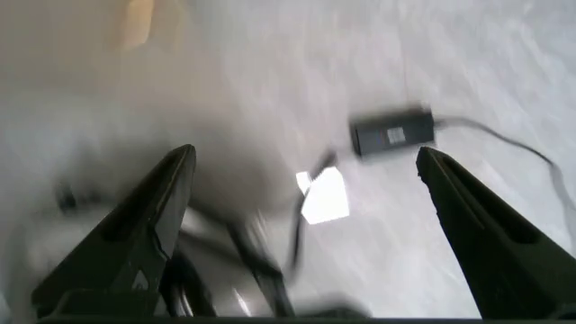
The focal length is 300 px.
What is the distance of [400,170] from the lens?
2.534 ft

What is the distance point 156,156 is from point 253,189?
0.254 meters

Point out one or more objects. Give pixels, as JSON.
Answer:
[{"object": "cable", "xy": [391, 133]}]

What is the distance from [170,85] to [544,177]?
1.016 m

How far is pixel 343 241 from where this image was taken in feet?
2.639

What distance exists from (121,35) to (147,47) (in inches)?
2.50

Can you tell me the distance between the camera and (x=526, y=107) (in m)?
0.763

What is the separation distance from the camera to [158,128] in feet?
2.335

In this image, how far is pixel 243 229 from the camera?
2.553ft

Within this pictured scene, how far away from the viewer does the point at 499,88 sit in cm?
75.4

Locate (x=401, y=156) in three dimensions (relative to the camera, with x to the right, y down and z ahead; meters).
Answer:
(0.299, -0.014, 0.764)

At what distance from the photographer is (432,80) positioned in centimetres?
73.5

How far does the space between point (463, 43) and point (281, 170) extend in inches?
21.91

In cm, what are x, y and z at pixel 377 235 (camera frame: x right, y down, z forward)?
(24.9, 20.4, 80.8)

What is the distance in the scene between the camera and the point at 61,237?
738mm
